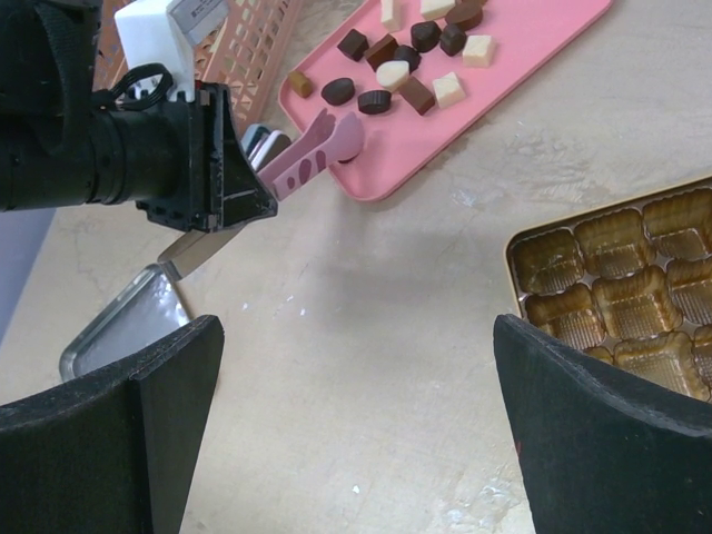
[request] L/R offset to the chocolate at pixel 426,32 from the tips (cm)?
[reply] Right: 6.6 cm.
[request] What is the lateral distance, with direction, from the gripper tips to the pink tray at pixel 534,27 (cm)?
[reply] Right: 16.1 cm.
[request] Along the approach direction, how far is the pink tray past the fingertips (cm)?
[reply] 37.4 cm.
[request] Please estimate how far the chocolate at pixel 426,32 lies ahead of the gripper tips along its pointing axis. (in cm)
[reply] 40.7 cm.
